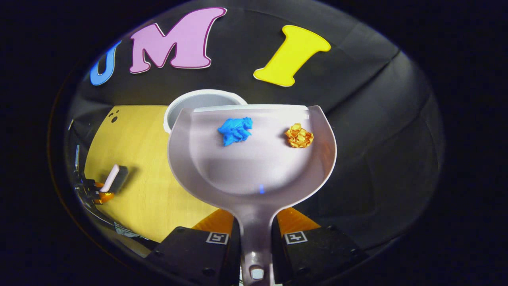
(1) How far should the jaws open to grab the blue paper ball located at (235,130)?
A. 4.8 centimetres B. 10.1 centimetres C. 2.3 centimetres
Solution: A. 4.8 centimetres
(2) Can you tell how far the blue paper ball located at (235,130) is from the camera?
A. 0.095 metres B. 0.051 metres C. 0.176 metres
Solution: C. 0.176 metres
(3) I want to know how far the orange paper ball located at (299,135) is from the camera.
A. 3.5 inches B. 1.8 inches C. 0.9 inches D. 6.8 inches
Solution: D. 6.8 inches
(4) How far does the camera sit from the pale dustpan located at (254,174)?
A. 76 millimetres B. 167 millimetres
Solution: B. 167 millimetres
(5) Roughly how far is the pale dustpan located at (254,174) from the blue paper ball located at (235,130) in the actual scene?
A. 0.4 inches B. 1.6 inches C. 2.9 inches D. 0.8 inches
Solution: C. 2.9 inches
